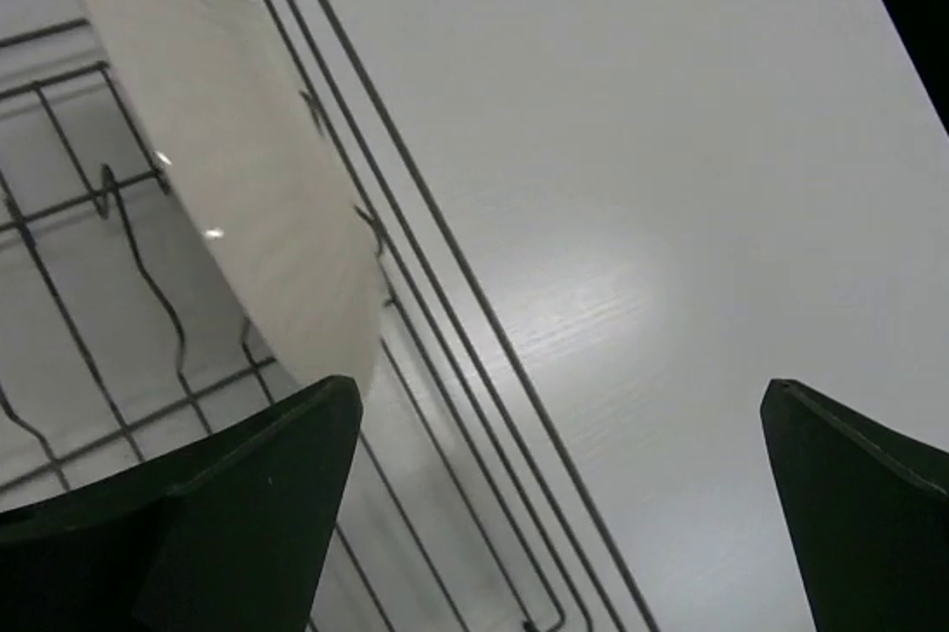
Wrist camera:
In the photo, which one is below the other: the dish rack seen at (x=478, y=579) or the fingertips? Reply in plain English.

In the photo, the dish rack seen at (x=478, y=579) is below the fingertips.

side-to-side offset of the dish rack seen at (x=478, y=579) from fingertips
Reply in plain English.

Seen from the wrist camera, the dish rack seen at (x=478, y=579) is offset from the fingertips by 4.4 centimeters to the left.

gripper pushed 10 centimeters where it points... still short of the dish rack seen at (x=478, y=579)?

no

